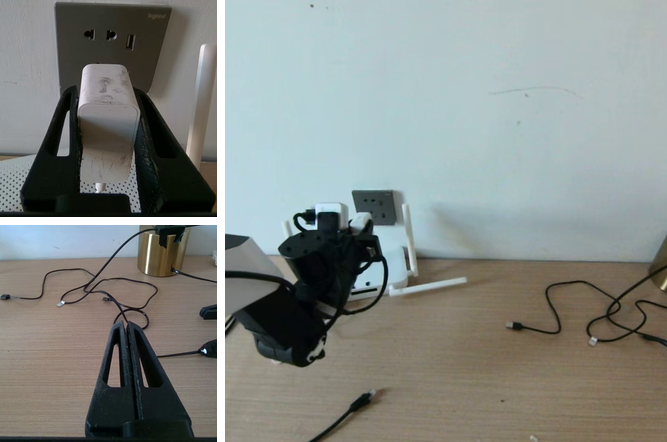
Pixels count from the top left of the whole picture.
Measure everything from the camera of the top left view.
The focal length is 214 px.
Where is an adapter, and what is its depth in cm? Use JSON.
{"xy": [106, 112], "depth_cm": 9.6}
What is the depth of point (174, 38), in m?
0.180
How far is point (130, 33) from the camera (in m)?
0.170
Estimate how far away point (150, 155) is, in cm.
7.9
